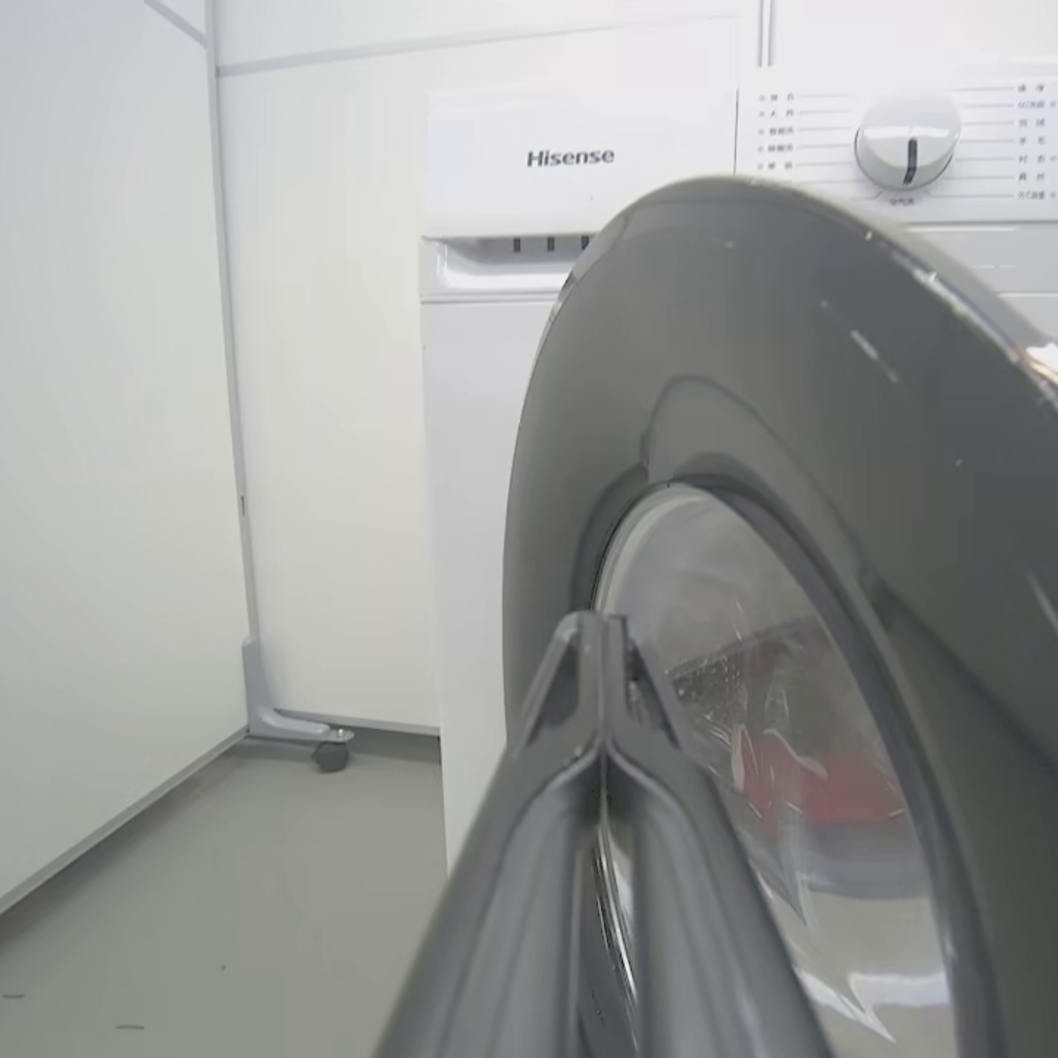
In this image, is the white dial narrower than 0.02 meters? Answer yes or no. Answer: no
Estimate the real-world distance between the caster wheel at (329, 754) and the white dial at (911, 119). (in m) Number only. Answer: 1.115
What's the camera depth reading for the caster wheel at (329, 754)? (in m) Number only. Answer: 1.118
